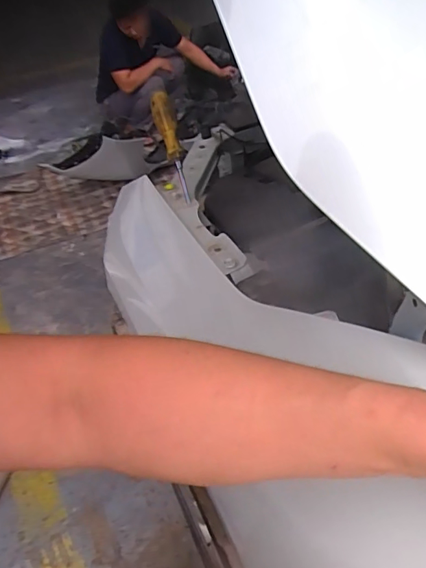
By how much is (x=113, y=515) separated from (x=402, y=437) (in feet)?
4.40

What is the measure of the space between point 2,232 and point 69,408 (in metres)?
2.30

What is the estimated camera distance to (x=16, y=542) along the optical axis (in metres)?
1.36

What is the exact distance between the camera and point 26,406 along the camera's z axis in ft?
0.90

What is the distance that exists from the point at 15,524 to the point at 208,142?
1180mm

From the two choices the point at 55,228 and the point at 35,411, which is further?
the point at 55,228

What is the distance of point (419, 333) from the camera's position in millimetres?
387

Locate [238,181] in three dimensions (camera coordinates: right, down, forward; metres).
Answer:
(0.053, -0.208, 0.973)

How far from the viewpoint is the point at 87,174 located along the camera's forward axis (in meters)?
2.39

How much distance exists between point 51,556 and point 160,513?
306mm

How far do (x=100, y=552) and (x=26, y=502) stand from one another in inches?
10.74

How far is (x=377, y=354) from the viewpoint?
392mm

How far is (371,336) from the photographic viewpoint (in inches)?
15.72

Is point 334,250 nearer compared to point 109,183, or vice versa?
point 334,250

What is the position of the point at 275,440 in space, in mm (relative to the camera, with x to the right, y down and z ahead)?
(35, 89, 274)

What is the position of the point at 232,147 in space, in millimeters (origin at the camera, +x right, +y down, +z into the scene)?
(51, -354, 1238)

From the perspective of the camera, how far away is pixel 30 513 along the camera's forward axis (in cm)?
141.9

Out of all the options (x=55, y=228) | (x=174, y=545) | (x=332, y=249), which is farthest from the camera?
(x=55, y=228)

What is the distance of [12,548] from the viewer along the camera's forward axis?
1.35 metres

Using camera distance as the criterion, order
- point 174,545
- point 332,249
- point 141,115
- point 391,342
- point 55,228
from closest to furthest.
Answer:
point 391,342 → point 332,249 → point 174,545 → point 55,228 → point 141,115

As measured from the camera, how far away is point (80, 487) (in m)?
1.45

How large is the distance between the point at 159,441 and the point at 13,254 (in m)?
2.22

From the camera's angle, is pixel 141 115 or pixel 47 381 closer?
pixel 47 381
